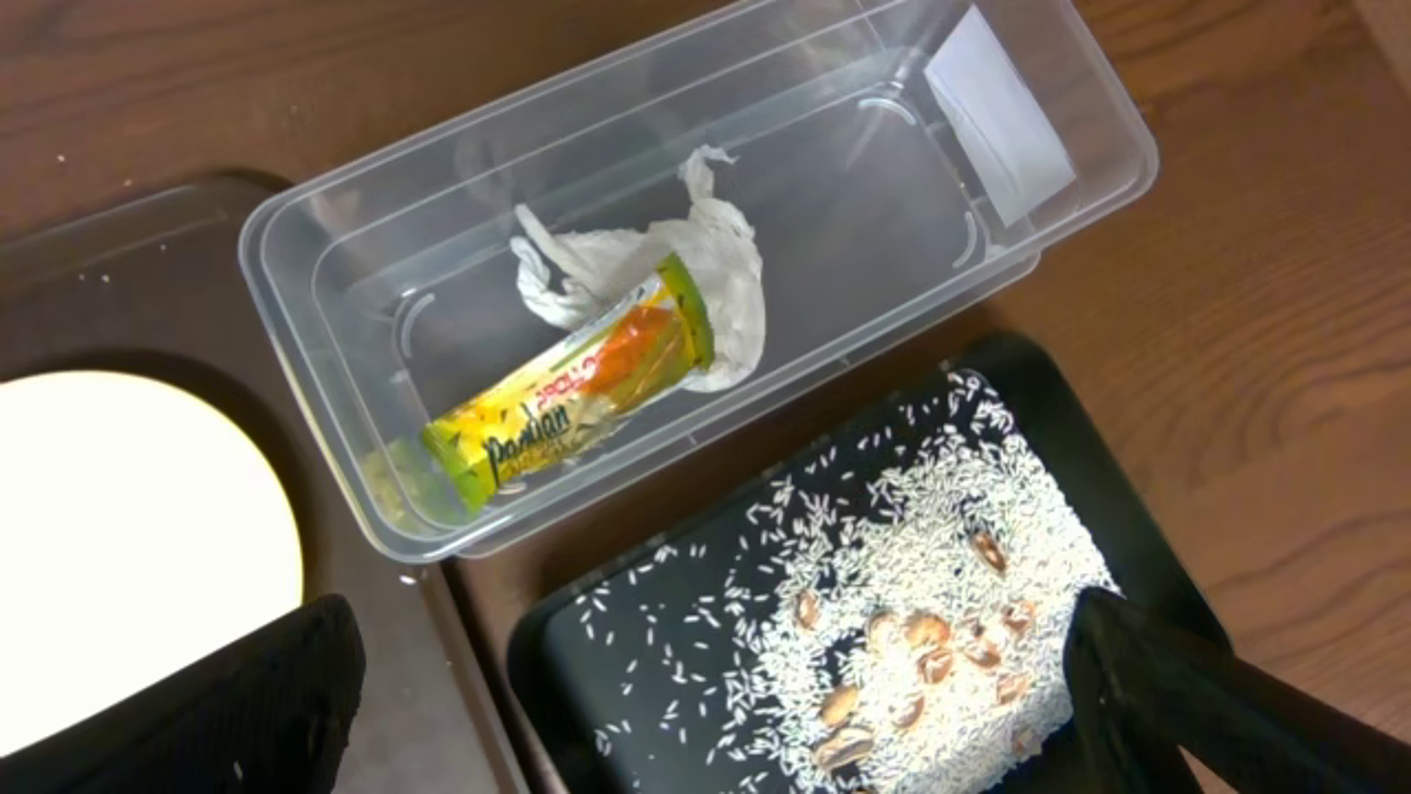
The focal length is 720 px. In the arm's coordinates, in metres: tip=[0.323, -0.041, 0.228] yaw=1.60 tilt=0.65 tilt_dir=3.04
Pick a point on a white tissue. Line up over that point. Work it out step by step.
White tissue: pixel (605, 261)
Where the gripper would land: (652, 581)
Gap right in the image ≈ -0.024 m
Gap up in the image ≈ 0.139 m
Image right, in the arm's axes = (cos(yaw), sin(yaw)) = (cos(1.60), sin(1.60)) = (-0.029, 1.000)
Image up, in the arm's axes = (-sin(yaw), cos(yaw)) = (-1.000, -0.029)
Move = gap right × image right + gap up × image up = -0.024 × (-0.029, 1.000) + 0.139 × (-1.000, -0.029) = (-0.138, -0.028) m
Target = tip + move = (0.323, -0.041) + (-0.138, -0.028) = (0.185, -0.069) m
Distance to move = √((-0.138)² + (-0.028)²) = 0.141 m
Lined up to begin with (within 0.02 m)? 0.141 ≥ 0.02, so no
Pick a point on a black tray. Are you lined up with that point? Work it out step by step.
Black tray: pixel (561, 680)
Where the gripper would land: (652, 581)
Gap right in the image ≈ -0.039 m
Gap up in the image ≈ -0.043 m
Image right, in the arm's axes = (cos(yaw), sin(yaw)) = (cos(1.60), sin(1.60)) = (-0.029, 1.000)
Image up, in the arm's axes = (-sin(yaw), cos(yaw)) = (-1.000, -0.029)
Move = gap right × image right + gap up × image up = -0.039 × (-0.029, 1.000) + (-0.043) × (-1.000, -0.029) = (0.044, -0.038) m
Target = tip + move = (0.323, -0.041) + (0.044, -0.038) = (0.367, -0.079) m
Distance to move = √(0.044² + (-0.038)²) = 0.058 m
Lined up (within 0.02 m)? 0.058 ≥ 0.02, so no
